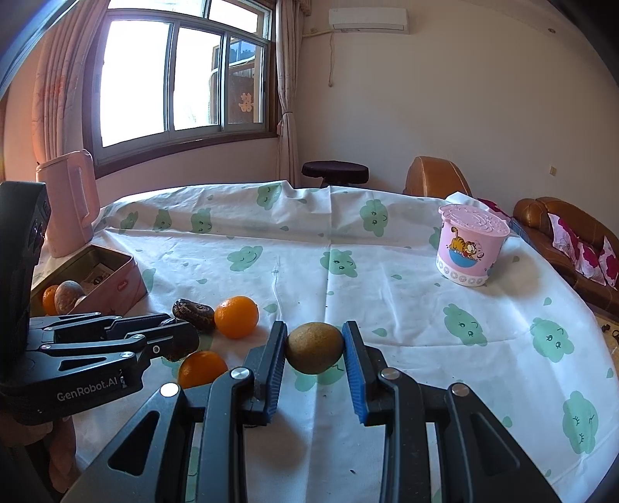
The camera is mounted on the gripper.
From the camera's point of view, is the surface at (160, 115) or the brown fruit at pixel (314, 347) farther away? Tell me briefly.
The surface at (160, 115) is further.
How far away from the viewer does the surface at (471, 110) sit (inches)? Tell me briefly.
Roughly 59.3 in.
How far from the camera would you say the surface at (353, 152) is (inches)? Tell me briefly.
86.9 in from the camera.
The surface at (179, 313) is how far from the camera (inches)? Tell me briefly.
Roughly 7.1 in.
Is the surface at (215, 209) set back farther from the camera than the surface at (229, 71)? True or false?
False
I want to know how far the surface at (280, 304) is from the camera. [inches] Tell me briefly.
Somewhere near 9.1 in.
